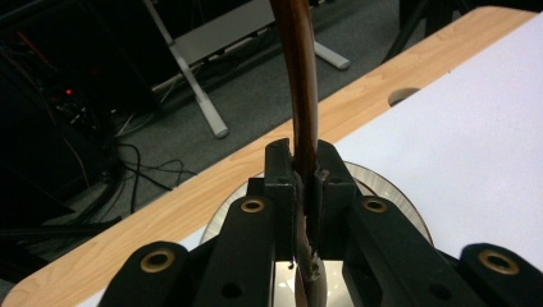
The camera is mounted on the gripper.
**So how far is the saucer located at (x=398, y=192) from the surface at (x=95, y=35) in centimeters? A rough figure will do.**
145 centimetres

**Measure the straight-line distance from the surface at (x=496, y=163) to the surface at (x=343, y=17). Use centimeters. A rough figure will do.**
199 centimetres

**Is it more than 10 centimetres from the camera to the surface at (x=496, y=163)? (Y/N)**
Y

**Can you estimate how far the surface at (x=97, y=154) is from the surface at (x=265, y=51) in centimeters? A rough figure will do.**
122 centimetres

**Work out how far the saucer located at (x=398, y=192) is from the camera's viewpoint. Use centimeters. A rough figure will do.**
22 centimetres

